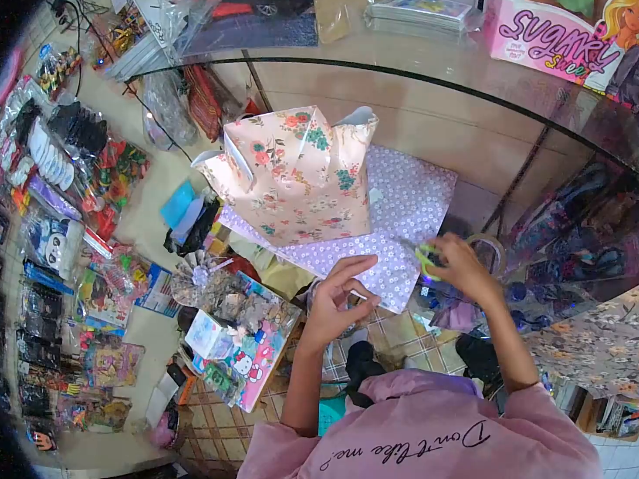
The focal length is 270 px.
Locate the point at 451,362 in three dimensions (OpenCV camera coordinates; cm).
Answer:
(69.6, 68.8, 122.6)

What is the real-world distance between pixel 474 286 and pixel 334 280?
0.642 ft

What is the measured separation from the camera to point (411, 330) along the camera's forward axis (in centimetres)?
136.4

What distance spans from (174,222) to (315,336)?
3.866ft

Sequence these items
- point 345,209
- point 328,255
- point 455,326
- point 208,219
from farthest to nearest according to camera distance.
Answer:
1. point 208,219
2. point 455,326
3. point 328,255
4. point 345,209

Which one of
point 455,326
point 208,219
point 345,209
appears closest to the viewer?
point 345,209

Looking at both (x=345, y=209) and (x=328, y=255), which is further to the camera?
(x=328, y=255)

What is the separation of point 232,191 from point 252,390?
88.8 cm

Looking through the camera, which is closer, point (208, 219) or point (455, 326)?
point (455, 326)

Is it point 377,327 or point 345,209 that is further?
point 377,327

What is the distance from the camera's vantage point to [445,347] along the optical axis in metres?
1.263

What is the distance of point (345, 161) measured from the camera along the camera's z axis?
0.330 m

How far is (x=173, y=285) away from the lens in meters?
0.842

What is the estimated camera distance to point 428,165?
0.546m

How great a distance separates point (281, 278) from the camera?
3.596 feet

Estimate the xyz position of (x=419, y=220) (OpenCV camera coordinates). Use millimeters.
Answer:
(201, -39, 512)

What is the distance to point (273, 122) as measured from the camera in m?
0.309

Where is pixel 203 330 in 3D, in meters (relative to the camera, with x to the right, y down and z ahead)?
(-0.472, 0.347, 0.942)

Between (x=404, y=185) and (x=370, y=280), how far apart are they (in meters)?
0.218

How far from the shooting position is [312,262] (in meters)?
0.552

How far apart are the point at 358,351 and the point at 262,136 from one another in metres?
1.288

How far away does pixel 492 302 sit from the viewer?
311 millimetres

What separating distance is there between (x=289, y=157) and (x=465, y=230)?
57.2cm
